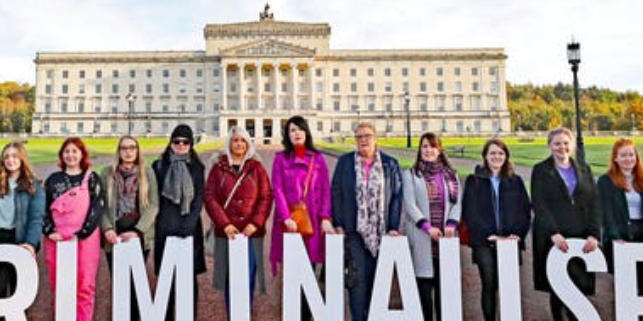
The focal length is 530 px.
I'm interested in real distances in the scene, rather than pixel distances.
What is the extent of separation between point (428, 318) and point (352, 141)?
2040 inches

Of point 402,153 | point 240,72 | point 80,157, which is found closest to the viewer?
point 80,157

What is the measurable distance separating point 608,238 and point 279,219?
292 centimetres

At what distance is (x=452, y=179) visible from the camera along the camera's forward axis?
5.05 metres

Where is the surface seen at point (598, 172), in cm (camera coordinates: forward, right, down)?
(2363, 1104, 42)

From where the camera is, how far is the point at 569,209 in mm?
4977

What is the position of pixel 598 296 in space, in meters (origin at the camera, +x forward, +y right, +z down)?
(6.65, 3.06, 1.51)

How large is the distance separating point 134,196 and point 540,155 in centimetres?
3181

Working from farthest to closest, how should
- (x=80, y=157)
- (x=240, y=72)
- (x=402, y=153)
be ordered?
(x=240, y=72), (x=402, y=153), (x=80, y=157)

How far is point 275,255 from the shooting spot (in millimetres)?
5112

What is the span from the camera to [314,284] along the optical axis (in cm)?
477

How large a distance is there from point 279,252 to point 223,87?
7412 centimetres

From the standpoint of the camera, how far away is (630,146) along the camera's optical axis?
17.1 feet

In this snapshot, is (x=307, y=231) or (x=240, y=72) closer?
(x=307, y=231)

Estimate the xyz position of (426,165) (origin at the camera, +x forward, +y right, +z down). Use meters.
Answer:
(5.10, 0.93, 0.04)

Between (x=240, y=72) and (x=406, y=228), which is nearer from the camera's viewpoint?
(x=406, y=228)

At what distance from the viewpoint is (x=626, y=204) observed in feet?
17.0

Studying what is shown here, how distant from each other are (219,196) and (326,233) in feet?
3.35

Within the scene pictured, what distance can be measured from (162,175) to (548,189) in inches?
135

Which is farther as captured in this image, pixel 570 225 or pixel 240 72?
pixel 240 72

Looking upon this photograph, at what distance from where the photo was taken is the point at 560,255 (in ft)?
16.0

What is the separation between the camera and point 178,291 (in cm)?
459

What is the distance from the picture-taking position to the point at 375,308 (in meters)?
4.74
